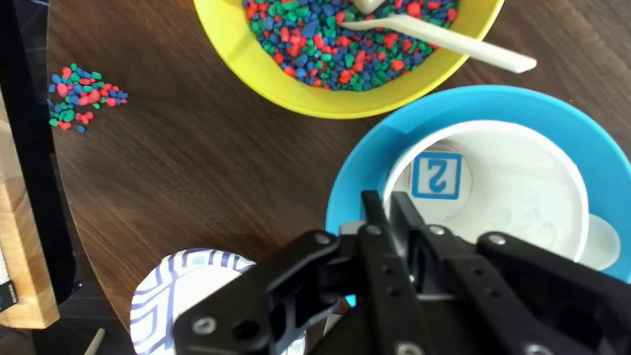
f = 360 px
Camera-to-pale block near (438, 175) range? A rough figure will do. around 26 centimeters
Jaw opening for the pale block near (438, 175)? A rough figure will do. around 3 centimeters
